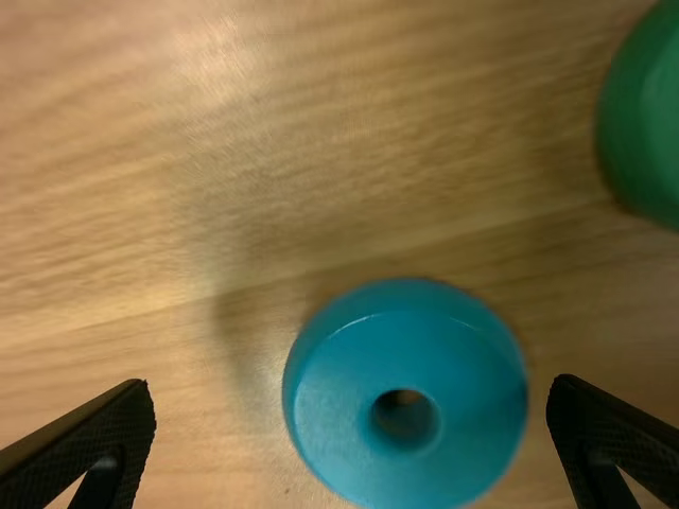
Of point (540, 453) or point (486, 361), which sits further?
point (540, 453)

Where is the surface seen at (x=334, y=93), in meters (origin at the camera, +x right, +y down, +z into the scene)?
(-0.002, -0.039, 0.103)

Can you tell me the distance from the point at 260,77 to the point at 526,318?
94 mm

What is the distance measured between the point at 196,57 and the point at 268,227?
0.046 meters

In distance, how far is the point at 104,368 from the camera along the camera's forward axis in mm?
126

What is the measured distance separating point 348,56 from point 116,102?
61mm

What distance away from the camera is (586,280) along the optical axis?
10.9 centimetres

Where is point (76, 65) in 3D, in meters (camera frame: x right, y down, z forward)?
(-0.069, -0.048, 0.106)

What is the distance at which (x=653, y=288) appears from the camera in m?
0.107

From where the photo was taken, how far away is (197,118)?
10.7cm

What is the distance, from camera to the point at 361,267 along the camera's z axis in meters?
0.113

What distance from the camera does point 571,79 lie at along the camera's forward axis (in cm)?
9.8

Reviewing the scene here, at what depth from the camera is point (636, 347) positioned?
0.111m

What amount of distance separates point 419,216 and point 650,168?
0.050 metres

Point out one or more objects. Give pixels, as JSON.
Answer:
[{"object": "light blue ring", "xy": [345, 439]}]

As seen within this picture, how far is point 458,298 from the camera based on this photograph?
4.00 inches
